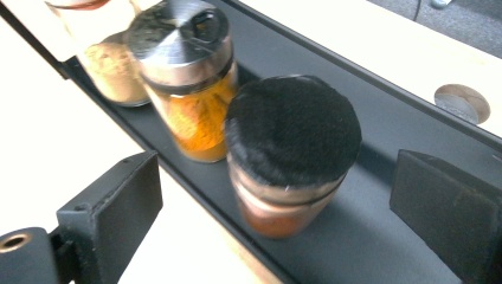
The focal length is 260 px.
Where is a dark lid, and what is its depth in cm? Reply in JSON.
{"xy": [294, 128], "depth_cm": 9.9}
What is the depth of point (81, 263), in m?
0.060
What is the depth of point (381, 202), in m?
0.195
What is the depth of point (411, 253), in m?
0.177
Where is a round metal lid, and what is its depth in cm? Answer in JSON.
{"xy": [178, 43], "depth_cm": 12.1}
